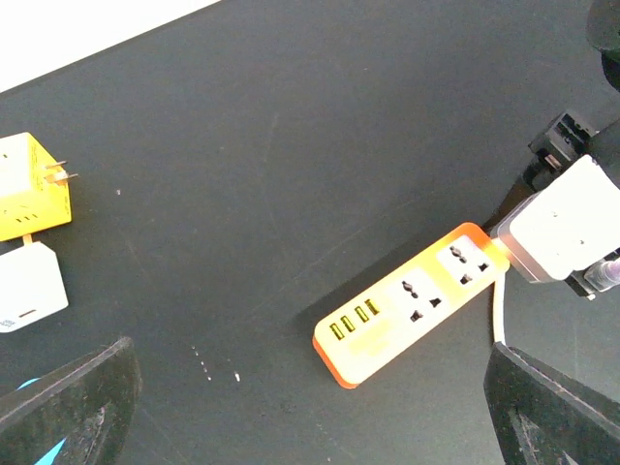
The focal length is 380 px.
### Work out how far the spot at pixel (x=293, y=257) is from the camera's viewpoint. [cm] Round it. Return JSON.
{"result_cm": 32}

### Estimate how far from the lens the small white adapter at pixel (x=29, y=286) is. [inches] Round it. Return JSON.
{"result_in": 11}

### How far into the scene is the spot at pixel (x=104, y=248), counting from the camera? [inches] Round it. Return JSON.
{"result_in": 13}

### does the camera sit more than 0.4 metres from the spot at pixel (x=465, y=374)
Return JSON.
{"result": false}

